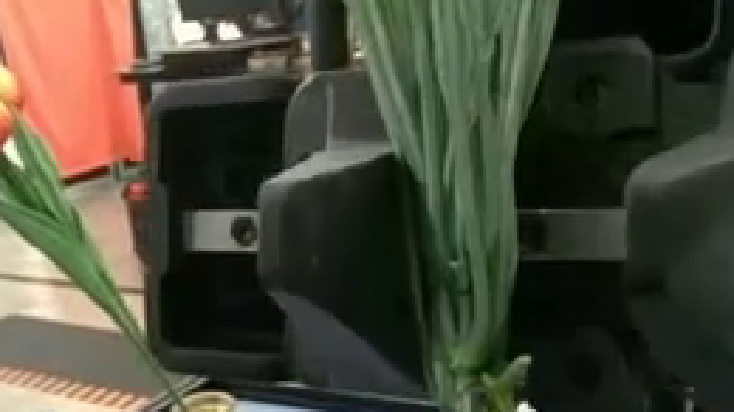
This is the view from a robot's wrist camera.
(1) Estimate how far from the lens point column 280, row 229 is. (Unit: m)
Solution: 0.100 m
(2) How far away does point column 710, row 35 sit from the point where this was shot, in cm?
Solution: 17.7 cm
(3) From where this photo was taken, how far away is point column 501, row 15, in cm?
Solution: 11.6 cm
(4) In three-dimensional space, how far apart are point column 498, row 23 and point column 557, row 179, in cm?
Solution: 6.3 cm
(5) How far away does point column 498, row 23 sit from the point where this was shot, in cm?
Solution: 11.6 cm
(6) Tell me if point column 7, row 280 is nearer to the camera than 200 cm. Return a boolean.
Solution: false
